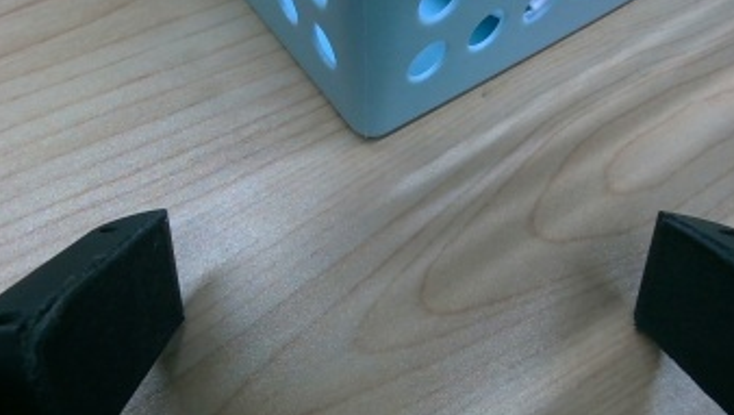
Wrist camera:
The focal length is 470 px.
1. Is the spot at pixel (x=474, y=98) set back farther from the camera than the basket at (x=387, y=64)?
Yes
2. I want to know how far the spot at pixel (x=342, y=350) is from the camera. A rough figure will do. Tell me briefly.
Roughly 4 inches.
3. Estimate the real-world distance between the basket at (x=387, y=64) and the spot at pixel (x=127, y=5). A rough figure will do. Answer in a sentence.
My estimate is 3 inches.
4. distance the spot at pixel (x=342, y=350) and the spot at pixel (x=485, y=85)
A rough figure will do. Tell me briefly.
3 inches
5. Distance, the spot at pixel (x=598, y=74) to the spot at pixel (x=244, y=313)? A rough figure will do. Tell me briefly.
approx 4 inches
